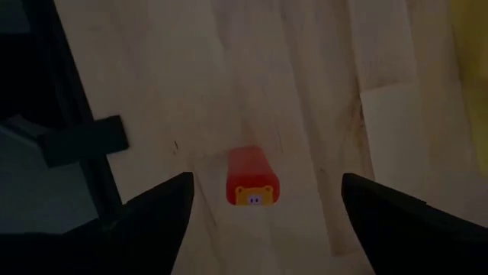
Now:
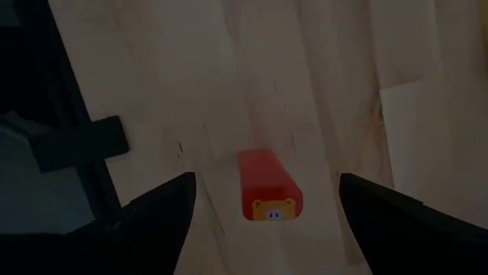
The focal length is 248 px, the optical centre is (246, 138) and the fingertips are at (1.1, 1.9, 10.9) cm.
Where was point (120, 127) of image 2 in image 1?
[121, 126]
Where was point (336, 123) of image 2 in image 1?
[320, 123]
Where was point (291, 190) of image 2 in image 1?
[270, 178]
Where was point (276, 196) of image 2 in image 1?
[256, 184]
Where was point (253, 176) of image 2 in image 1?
[238, 167]
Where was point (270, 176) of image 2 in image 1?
[253, 167]
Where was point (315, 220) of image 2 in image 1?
[300, 215]
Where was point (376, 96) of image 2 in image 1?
[356, 98]
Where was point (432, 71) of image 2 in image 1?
[409, 75]
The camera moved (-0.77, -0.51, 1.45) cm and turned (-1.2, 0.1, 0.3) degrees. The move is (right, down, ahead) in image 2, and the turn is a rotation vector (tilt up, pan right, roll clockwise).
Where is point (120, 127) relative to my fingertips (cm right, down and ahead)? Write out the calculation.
In image 1: (121, 126)
Lens distortion: small
Without the rotation = (121, 126) rotated by (1.2, -0.1, -0.3) degrees = (120, 121)
Shift in y = 121 − 127 = -6 px, too small to triangulate
Depth ≈ 16.9 cm
Right of the camera = (x − centre x) × depth ÷ focal length = (120 − 246) × 16.9 ÷ 248 = -8.6 cm
Down from the camera = (y − centre y) × depth ÷ focal length = (127 − 138) × 16.9 ÷ 248 = -0.7 cm
Offset = (right, down, depth) − fingertips = (-8.6, -0.7, 16.9) − (1.1, 1.9, 10.9) = (-9.7, -2.6, 6.0) cm
Between the fingers? no
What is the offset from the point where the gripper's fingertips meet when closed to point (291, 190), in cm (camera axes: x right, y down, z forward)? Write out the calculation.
In image 1: (270, 178)
Lens distortion: small
Without the rotation = (270, 178) rotated by (1.2, -0.1, -0.3) degrees = (270, 173)
Shift in x = 270 − 291 = -21 px
Pixels from centre = 270 − 246 = 24 px
Depth = (focal length × move right − pixels from centre × move ahead) ÷ shift = (248 × (-0.77) − 24 × 1.45) ÷ (-21) = (-190.96 − 34.8) ÷ (-21) = -225.76 ÷ (-21) = 10.8 cm
Right of the camera = (x − centre x) × depth ÷ focal length = (291 − 246) × 10.8 ÷ 248 = 2.0 cm
Down from the camera = (y − centre y) × depth ÷ focal length = (190 − 138) × 10.8 ÷ 248 = 2.3 cm
Offset = (right, down, depth) − fingertips = (2.0, 2.3, 10.8) − (1.1, 1.9, 10.9) = (0.9, 0.4, -0.1) cm
Between the fingers? yes
